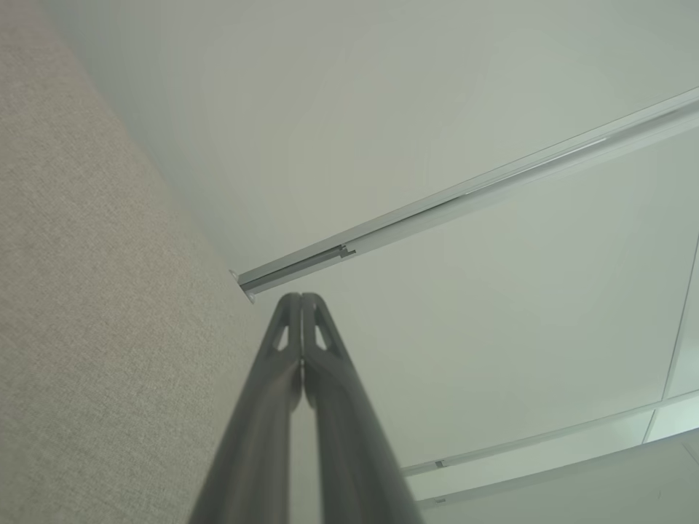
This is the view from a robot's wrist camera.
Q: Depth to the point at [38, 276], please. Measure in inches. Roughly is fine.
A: 6 inches
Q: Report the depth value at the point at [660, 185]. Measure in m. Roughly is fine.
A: 0.74 meters
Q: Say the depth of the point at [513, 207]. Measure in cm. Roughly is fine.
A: 75 centimeters
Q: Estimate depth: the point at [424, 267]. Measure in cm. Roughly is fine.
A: 81 centimeters
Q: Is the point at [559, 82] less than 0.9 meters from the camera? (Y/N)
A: Y
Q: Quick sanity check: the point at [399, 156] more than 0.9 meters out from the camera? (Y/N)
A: N
